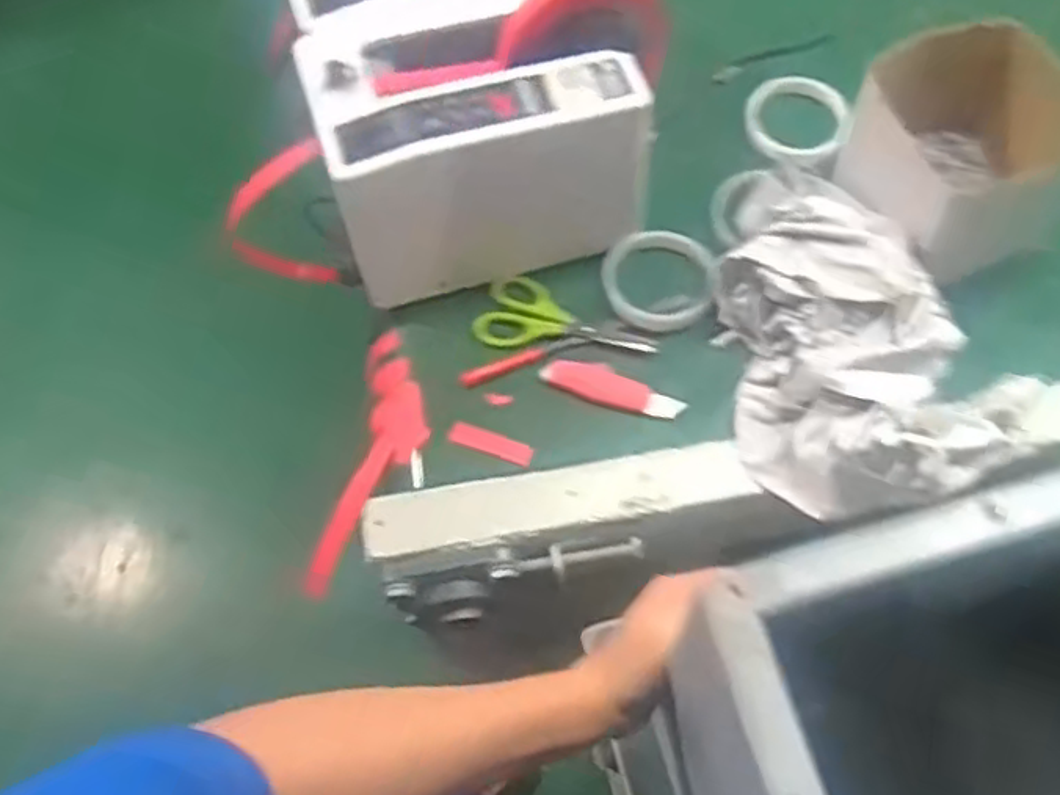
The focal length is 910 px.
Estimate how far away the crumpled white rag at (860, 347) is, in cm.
63.1
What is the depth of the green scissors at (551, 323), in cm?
67.5
